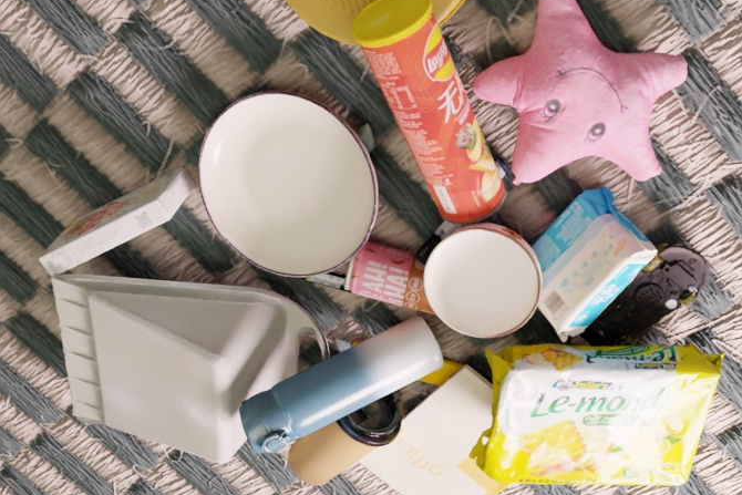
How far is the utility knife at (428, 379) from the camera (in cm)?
113.3
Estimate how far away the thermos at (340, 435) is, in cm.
115.1
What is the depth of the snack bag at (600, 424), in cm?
104.8
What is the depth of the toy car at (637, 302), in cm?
104.0
